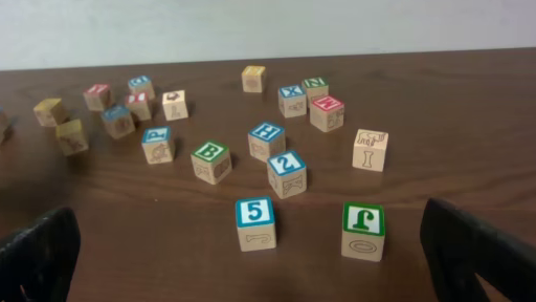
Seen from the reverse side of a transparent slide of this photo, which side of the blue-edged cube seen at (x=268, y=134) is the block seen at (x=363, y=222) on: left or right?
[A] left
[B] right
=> [A] left
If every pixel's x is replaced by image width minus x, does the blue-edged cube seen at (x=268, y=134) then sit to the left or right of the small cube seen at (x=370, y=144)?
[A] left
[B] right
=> [B] right
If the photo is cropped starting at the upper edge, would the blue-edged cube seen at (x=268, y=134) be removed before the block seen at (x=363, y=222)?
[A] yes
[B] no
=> [A] yes
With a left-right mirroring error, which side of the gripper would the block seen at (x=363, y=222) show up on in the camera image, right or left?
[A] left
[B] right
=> [A] left
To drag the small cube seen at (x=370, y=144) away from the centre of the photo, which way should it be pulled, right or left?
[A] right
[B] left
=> [A] right
